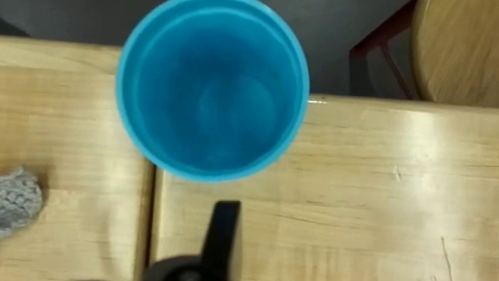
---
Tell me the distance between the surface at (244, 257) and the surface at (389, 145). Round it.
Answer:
Approx. 0.12 metres.
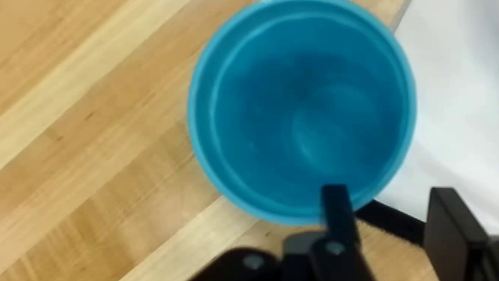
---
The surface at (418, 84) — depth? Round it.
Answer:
Approx. 0.31 metres.
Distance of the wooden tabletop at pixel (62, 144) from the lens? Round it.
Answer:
Approx. 0.36 metres.
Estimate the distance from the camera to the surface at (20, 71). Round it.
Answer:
Approx. 0.37 metres.
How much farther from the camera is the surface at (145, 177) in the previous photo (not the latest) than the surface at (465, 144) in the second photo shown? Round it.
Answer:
0.07 metres.
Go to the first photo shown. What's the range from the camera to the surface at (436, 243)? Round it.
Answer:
Approx. 0.35 metres.
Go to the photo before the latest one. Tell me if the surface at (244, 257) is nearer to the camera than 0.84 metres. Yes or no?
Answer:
Yes.
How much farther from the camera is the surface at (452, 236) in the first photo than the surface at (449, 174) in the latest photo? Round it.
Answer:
0.05 metres.
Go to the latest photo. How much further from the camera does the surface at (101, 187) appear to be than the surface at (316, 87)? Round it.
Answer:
Approx. 0.10 metres.
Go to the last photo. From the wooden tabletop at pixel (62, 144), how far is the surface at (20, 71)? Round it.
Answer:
Approx. 0.05 metres.
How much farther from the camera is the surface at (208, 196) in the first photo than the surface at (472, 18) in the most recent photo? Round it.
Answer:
0.06 metres.
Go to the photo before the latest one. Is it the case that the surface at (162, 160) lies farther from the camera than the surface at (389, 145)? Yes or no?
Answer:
No.
